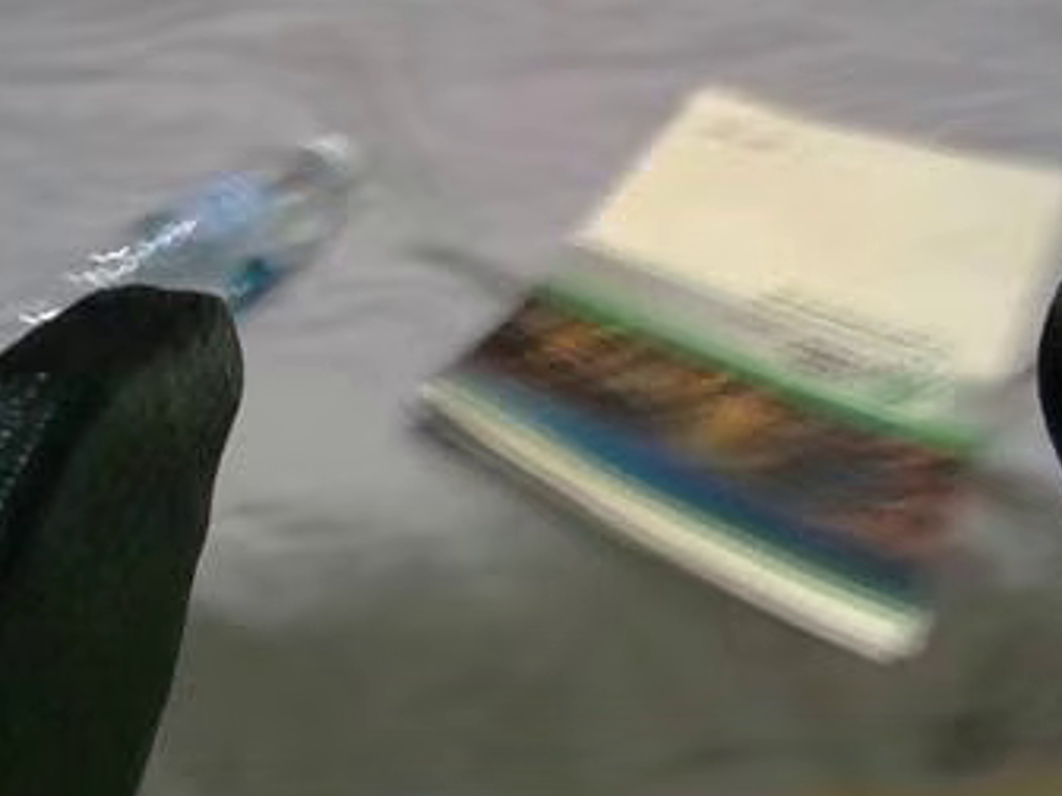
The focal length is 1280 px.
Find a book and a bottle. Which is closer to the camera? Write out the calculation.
Book: pixel (756, 364), depth ≈ 55.4 cm
Bottle: pixel (267, 219), depth ≈ 62.5 cm
Compare the depths: 55.4 < 62.5
Closer: book
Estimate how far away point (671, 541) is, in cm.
48.2
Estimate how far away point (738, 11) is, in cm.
83.9
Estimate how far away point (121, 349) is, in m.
0.084
